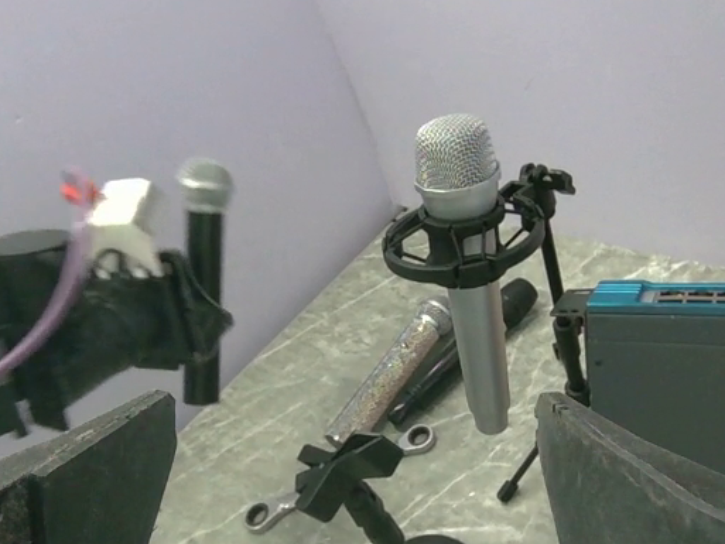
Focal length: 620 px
Question: How far does the TCP still need to travel forward to reach the level of the grey microphone at (458, 174)? A rough figure will do.
Answer: 195 mm.

Question: Should the jaws be shifted right to match up with the grey microphone at (458, 174)? Yes or no?
Answer: Yes.

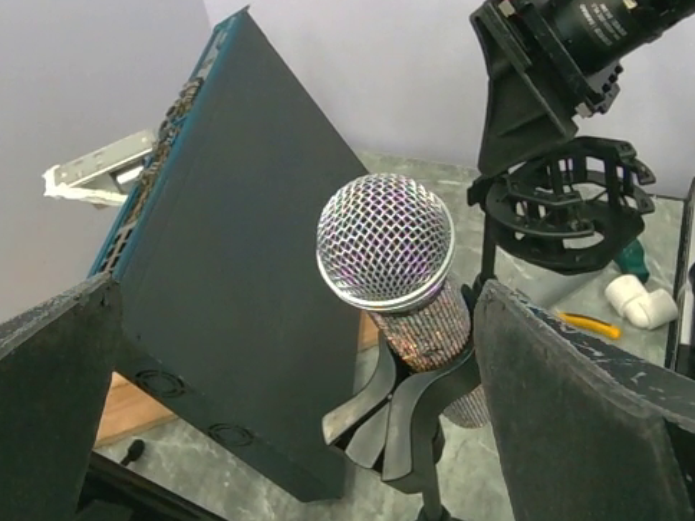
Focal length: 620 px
Question: How far does the TCP still need to travel forward to reach the level of the microphone at (385, 228)? A rough figure will do.
Answer: 54 mm.

Question: Should the jaws be shifted right to match up with the stand at (381, 428)? Yes or no?
Answer: Yes.

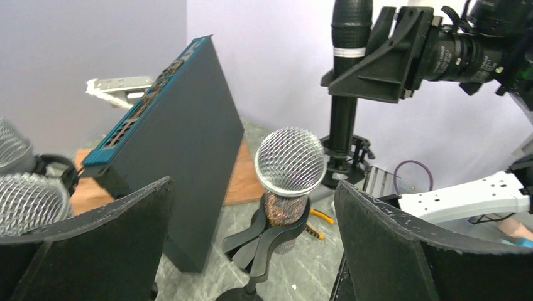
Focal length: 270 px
Question: How far does the TCP still need to travel forward to reach the level of the silver-grilled black microphone at (17, 158)? A rough figure will do.
Answer: 54 mm.

Question: Should the jaws be shifted right to match up with the silver-grilled black microphone at (17, 158)? Yes or no?
Answer: No.

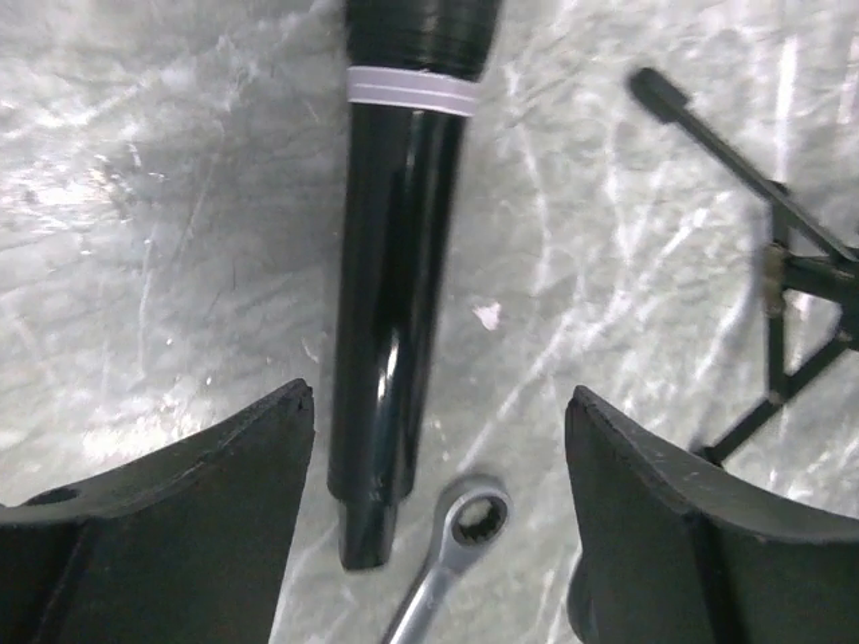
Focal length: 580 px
Question: How far does the TCP still need to travel forward to reach the level of the black microphone? A rough figure will do.
Answer: 69 mm.

